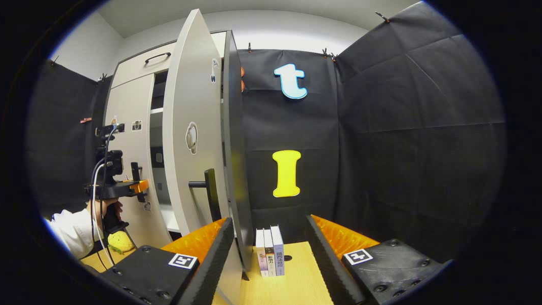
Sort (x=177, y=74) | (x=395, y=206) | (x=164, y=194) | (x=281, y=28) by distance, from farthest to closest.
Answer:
(x=281, y=28), (x=164, y=194), (x=395, y=206), (x=177, y=74)

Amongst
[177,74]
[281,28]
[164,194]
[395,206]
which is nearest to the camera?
[177,74]

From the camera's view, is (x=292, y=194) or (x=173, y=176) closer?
(x=173, y=176)

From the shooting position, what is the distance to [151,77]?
1.250 ft

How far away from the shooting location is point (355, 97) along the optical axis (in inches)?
31.93

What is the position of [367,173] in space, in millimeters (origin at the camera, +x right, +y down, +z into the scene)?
(521, 133, 761)

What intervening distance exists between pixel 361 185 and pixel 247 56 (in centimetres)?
114.9

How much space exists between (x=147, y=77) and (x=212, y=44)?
289 millimetres

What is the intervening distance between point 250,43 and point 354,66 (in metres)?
0.74

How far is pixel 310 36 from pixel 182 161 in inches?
55.17

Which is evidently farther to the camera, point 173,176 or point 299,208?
point 299,208

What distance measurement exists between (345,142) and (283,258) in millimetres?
814

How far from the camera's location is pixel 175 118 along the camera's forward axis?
0.564ft

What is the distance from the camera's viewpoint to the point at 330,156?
100.5 cm

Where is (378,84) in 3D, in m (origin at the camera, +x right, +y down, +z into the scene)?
(0.547, -0.375, 0.617)

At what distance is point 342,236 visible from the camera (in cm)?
9.7

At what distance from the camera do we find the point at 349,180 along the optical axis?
0.92 meters

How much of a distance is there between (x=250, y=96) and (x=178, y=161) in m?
0.82

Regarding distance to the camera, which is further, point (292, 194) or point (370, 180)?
point (292, 194)

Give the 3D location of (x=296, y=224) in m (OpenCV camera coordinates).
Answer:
(0.175, 0.553, 0.988)

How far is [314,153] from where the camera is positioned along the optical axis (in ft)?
3.24

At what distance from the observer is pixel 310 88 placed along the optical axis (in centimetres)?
96.0

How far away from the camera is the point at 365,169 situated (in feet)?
2.55
